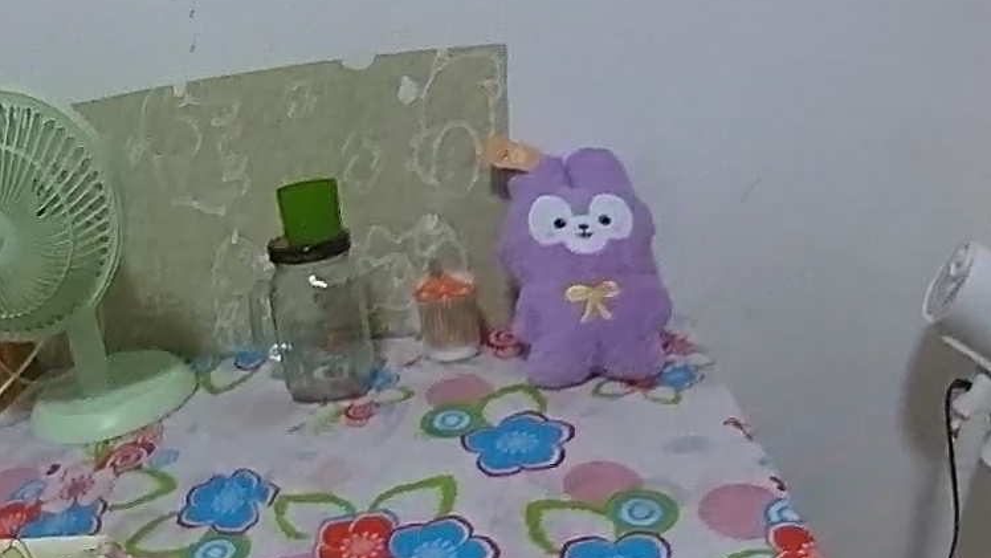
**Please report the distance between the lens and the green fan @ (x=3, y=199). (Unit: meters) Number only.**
0.535

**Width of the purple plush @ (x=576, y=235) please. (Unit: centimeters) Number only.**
12.2

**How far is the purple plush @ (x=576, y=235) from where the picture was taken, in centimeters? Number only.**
69.2

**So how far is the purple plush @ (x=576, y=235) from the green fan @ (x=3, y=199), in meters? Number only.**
0.474

